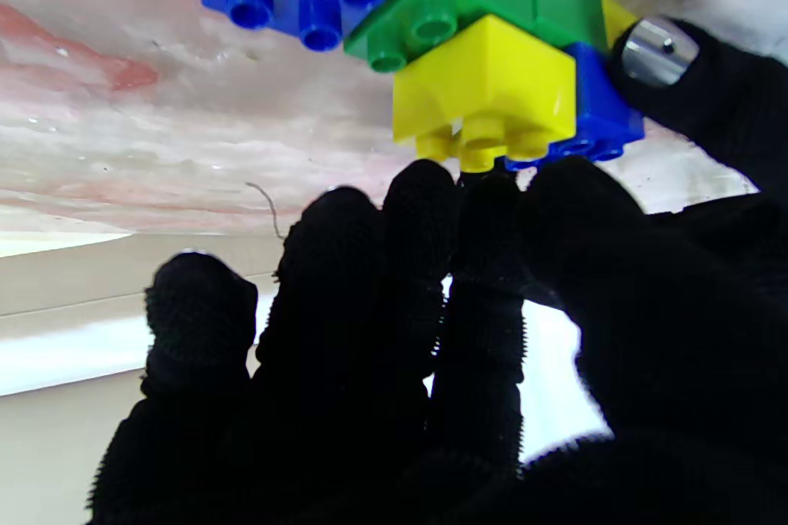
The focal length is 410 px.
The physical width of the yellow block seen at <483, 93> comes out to 43 millimeters.
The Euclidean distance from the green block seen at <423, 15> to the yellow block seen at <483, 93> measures 19 millimeters.
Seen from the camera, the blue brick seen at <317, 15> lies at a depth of 82 millimeters.
